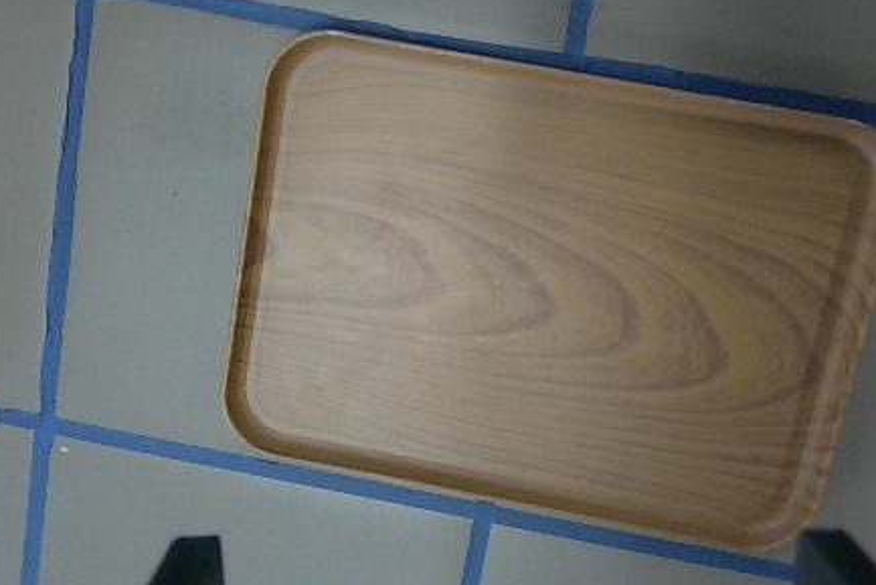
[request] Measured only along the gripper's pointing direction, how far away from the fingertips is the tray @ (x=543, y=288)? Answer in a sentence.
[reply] In the pointing direction, the distance still to close between the jaws and the tray @ (x=543, y=288) is 31.0 centimeters.
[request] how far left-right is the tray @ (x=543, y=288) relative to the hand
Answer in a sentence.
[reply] The side-to-side move that centers the gripper on the tray @ (x=543, y=288) is 4.4 centimeters right.
